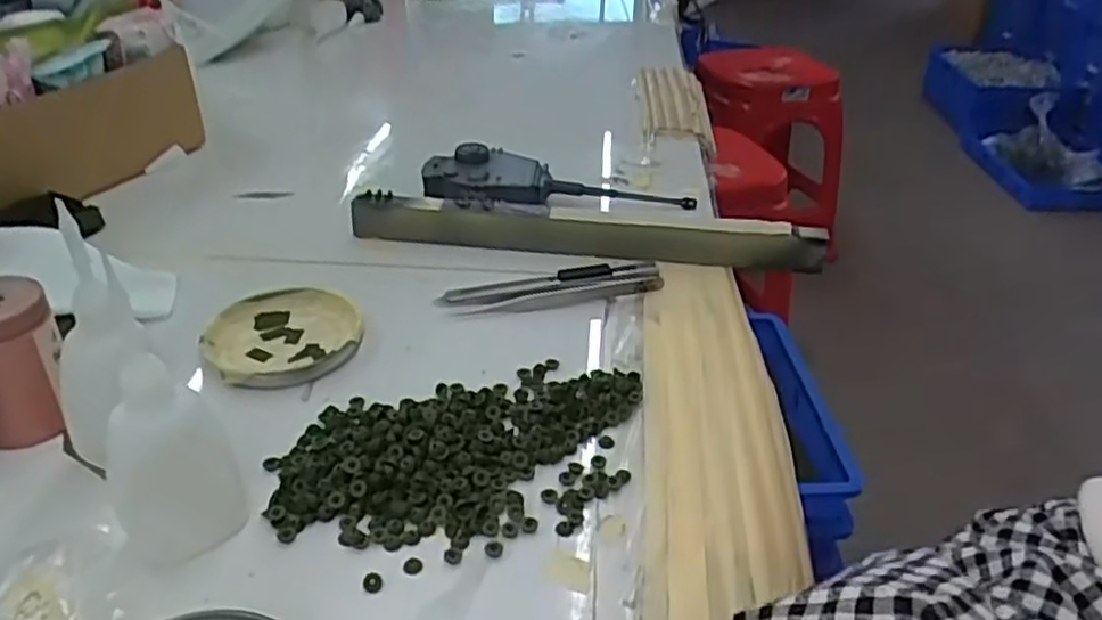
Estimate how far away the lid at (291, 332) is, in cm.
43.6
